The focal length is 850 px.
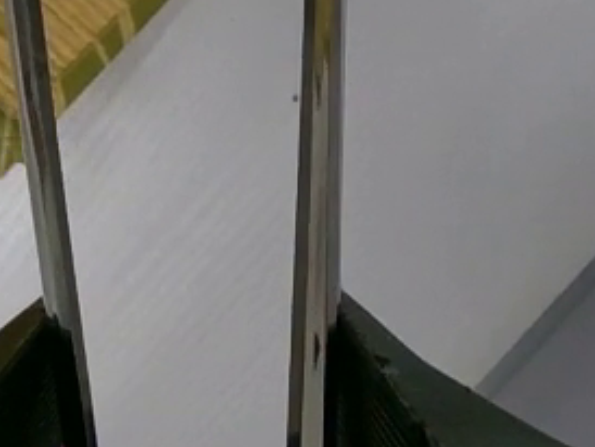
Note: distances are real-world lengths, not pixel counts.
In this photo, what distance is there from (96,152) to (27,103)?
0.03 m

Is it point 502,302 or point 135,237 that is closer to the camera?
point 135,237

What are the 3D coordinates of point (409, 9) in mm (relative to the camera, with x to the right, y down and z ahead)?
(39, -76, 305)

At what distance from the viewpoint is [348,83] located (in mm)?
308

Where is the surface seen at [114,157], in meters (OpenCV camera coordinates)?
(-0.064, -0.023, 0.291)

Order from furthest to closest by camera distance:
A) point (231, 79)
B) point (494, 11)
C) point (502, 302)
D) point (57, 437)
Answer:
point (502, 302), point (494, 11), point (231, 79), point (57, 437)

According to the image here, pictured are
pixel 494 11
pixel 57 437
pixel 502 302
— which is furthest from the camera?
pixel 502 302

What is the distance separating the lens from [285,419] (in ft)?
1.16

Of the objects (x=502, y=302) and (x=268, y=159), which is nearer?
(x=268, y=159)

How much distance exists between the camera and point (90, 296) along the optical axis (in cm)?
30.7

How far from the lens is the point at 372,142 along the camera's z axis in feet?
1.05

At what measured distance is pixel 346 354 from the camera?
0.403 feet

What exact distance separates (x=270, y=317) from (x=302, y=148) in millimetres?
69

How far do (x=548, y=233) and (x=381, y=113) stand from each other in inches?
3.72

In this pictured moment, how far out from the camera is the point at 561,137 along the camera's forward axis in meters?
0.34

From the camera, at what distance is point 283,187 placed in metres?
0.32

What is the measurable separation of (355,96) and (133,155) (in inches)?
3.25

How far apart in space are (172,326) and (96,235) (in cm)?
4.8

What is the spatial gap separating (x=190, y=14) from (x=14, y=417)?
0.671 ft

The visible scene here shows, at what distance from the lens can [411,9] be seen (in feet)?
1.00

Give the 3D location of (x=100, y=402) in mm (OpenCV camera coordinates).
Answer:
(-76, 69, 325)

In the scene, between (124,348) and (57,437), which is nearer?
(57,437)

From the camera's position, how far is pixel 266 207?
31.6 cm
